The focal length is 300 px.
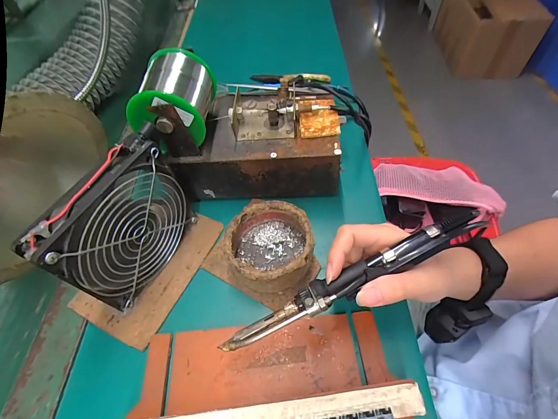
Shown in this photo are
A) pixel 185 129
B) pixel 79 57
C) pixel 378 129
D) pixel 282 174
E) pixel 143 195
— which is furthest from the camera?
pixel 378 129

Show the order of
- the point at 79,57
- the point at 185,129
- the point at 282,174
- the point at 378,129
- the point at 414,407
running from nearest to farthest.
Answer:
the point at 414,407 < the point at 185,129 < the point at 282,174 < the point at 79,57 < the point at 378,129

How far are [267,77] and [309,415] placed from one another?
17.85 inches

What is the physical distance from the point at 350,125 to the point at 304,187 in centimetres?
11.0

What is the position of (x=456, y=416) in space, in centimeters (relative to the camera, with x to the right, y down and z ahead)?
(16.8, 19.4, 27.6)

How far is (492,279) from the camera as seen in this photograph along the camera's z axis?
259mm

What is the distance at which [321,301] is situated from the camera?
0.673 feet

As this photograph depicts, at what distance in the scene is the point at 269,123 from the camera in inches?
12.49

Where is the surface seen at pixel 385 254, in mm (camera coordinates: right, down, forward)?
(80, 34, 220)

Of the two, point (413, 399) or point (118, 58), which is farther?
point (118, 58)

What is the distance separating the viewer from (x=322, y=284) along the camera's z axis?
0.735 ft

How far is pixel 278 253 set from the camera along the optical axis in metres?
0.307

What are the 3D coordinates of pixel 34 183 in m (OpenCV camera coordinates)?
(-0.257, -0.028, 0.314)

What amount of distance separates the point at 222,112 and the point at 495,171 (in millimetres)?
1791

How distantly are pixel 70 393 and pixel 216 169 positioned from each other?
234 mm

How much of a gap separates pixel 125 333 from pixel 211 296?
8.4 cm

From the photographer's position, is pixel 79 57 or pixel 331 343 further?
pixel 79 57

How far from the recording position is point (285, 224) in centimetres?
32.4

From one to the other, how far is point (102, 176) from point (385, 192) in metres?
0.501

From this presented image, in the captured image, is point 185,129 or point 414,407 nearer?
point 414,407

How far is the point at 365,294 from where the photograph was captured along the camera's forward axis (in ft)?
0.670

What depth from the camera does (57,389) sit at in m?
0.256

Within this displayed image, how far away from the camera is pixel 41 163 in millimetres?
313
